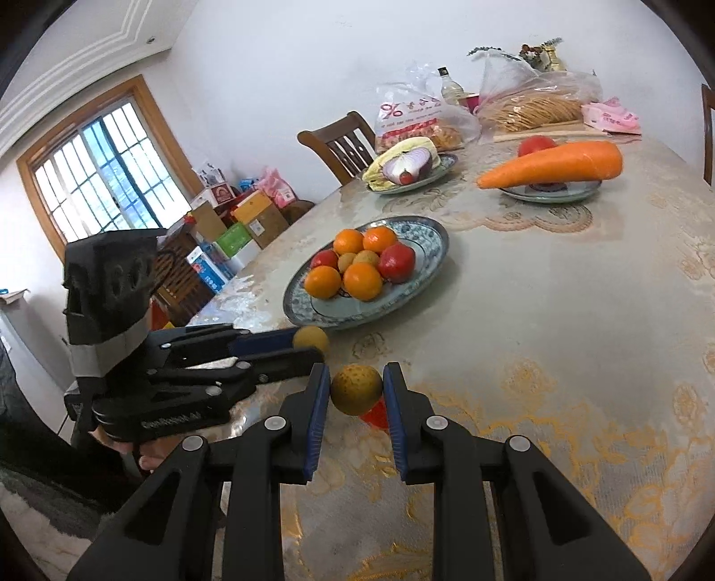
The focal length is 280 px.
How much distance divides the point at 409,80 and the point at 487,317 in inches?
36.07

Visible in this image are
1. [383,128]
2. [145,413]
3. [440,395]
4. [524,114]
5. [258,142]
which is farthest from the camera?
[258,142]

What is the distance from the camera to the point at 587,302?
0.138 metres

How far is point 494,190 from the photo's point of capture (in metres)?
0.309

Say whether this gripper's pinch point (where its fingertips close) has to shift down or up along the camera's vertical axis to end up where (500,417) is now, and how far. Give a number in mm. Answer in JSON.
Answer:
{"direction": "down", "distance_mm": 25}

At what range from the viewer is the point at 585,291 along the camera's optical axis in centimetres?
14.5

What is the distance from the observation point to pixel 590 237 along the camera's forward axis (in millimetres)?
174

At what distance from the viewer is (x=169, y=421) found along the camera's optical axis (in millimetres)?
94

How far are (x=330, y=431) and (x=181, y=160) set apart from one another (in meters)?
2.403

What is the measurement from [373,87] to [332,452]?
4.654 ft

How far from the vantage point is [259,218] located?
5.761 ft

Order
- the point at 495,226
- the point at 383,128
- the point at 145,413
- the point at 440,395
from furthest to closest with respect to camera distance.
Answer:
the point at 383,128, the point at 495,226, the point at 440,395, the point at 145,413

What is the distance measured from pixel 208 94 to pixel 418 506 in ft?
7.901

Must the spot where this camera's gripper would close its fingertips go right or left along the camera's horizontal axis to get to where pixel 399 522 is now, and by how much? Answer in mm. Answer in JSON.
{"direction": "right", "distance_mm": 19}

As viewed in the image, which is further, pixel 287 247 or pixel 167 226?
pixel 167 226

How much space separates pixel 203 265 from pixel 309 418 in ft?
5.404

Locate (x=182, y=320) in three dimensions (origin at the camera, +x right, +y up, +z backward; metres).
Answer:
(-1.257, -0.145, -1.676)

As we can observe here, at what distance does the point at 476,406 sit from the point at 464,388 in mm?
15

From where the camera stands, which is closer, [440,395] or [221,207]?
[440,395]

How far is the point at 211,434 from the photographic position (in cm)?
19.3

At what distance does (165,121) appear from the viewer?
1488 millimetres

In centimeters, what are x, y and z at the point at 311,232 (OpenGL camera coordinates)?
(-8.4, 12.1, -47.7)

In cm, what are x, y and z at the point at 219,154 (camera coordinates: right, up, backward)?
(-117.2, 123.1, -187.0)

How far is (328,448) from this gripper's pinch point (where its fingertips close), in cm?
6.2

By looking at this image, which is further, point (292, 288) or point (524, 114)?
point (524, 114)

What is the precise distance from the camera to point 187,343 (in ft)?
0.545

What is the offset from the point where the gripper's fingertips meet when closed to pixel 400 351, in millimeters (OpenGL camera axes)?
(28, 1, -59)
